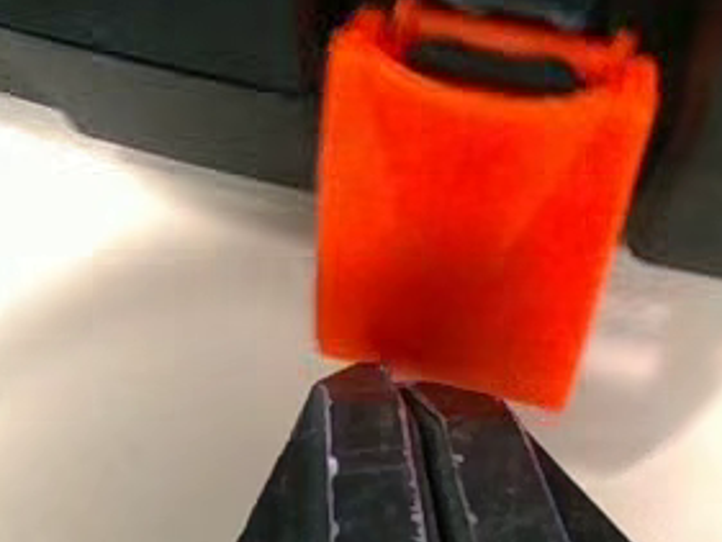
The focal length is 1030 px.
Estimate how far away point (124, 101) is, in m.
0.124
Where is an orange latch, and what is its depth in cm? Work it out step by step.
Position in the image: (481, 201)
Edges: (320, 172), (621, 226)
Size in the image = √((621 − 320)² + (226 − 172)²) = 306 px
Actual size ≈ 2.8 cm
Depth = focal length × actual size / size in the image = 1030 × 2.8 / 306 = 9.4 cm
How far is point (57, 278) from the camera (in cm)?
13.8
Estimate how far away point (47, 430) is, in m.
0.130
